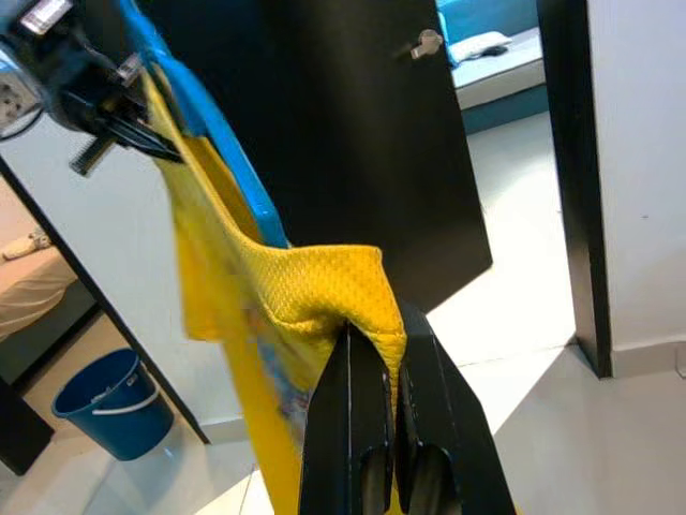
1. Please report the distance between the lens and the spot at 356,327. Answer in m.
The spot at 356,327 sits about 0.080 meters away.
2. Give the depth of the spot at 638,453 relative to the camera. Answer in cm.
About 83.9 centimeters from the camera.
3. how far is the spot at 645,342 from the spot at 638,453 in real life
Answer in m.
They're about 0.238 meters apart.
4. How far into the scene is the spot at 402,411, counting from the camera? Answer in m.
Close to 0.070 meters.
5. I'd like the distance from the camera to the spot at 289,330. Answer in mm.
It's about 86 millimeters away.
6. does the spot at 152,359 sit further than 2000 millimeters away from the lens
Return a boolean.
false
